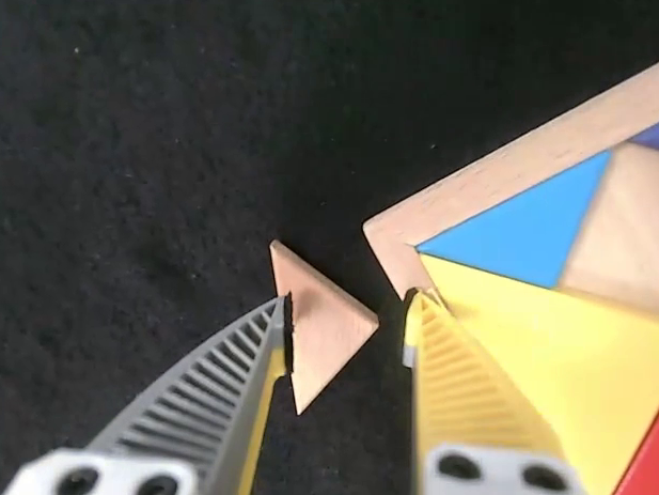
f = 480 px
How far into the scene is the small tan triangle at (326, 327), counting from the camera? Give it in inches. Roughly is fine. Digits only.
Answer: 5
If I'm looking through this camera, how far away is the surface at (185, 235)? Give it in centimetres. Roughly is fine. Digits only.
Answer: 13
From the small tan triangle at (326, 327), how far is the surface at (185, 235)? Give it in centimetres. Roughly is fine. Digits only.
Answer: 4
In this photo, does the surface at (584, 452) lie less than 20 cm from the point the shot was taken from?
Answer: yes
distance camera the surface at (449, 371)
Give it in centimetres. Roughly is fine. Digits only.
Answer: 10
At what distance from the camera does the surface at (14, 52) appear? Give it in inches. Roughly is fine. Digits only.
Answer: 5
